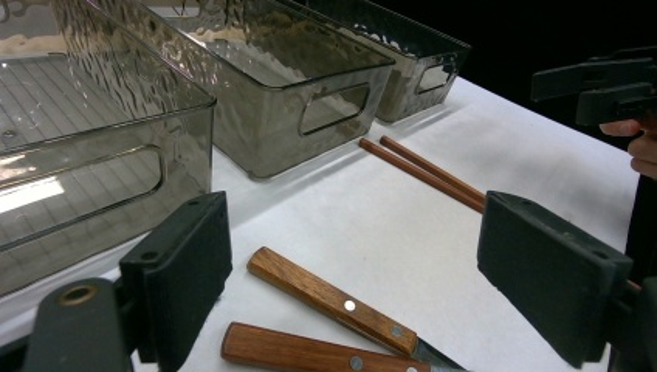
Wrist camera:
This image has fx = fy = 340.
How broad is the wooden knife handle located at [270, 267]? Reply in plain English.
I'd put it at 15 millimeters.

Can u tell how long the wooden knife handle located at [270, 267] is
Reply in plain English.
97 millimeters.

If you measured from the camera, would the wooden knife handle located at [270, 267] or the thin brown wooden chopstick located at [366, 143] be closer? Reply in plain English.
The wooden knife handle is closer to the camera.

